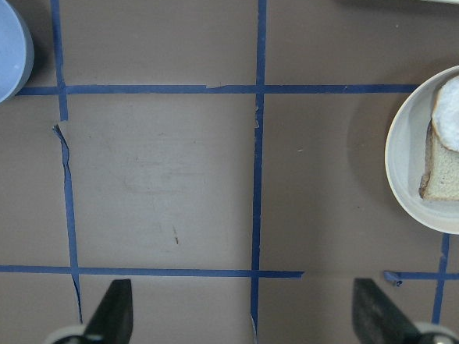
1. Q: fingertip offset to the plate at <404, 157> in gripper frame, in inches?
8.5 inches right, 1.0 inches up, 11.0 inches forward
